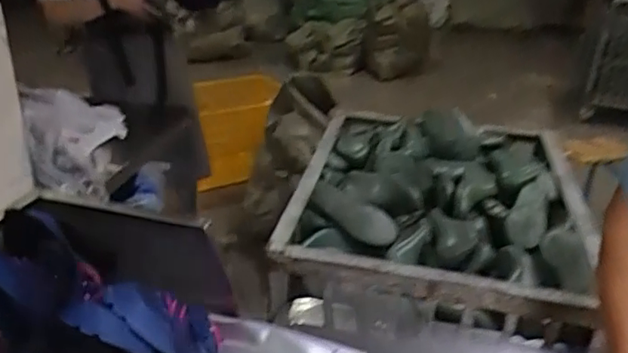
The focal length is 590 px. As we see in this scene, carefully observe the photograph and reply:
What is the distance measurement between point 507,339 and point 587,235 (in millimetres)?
310

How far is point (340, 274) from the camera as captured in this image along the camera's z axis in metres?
1.034

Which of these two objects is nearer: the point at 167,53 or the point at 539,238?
the point at 539,238

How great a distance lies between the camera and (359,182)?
135.0 cm

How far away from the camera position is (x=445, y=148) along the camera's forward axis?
1.527 metres

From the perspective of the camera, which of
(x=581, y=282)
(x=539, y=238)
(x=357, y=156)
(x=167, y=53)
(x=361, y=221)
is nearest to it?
(x=581, y=282)

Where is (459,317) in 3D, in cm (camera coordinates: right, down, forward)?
(25.1, 24.3, 101.9)

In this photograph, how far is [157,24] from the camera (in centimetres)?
195.8

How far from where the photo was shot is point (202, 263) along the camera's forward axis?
3.398 ft

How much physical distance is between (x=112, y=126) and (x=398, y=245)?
0.662m

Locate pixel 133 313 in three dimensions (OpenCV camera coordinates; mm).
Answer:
(-242, 183, 792)

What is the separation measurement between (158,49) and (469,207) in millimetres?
1511

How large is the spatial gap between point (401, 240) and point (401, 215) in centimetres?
9.7

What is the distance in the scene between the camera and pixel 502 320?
98.7 centimetres

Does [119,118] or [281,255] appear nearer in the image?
[281,255]

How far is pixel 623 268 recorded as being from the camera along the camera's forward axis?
2.498 feet

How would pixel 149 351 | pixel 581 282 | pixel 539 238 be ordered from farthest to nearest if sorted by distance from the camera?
pixel 539 238, pixel 581 282, pixel 149 351

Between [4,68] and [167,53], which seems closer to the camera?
[4,68]

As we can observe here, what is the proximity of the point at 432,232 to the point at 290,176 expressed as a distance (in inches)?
41.71

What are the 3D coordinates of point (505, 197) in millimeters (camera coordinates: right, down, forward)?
(420, 47, 1298)

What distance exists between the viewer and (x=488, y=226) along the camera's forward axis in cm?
121.5

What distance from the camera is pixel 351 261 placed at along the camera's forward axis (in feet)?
3.410

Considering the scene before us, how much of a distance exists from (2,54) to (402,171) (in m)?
0.835
